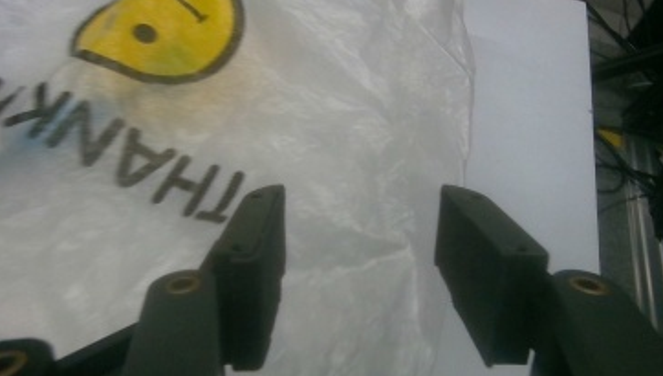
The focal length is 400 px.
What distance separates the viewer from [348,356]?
0.549 feet

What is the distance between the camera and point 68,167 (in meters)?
0.197

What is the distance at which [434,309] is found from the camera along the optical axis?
18.1cm

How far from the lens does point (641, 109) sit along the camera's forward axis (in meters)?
1.117

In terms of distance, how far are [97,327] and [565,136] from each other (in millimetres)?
267

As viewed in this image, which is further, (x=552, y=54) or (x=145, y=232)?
(x=552, y=54)

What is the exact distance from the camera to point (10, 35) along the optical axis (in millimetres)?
244

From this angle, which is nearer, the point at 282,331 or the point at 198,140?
the point at 282,331

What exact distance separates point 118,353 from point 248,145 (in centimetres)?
15.7

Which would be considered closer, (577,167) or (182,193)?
(182,193)

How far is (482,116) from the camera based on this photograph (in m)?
0.246

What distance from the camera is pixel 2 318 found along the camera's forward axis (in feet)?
0.523

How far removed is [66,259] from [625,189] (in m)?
1.262

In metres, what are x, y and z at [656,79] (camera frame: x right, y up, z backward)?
(0.884, 0.294, -1.086)

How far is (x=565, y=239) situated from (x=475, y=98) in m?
0.100

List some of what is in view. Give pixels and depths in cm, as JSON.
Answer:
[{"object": "lettering", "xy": [114, 142], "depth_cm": 20.7}]

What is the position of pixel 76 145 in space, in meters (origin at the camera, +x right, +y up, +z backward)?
(-0.133, 0.022, -0.204)

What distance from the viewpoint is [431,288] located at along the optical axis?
0.186m
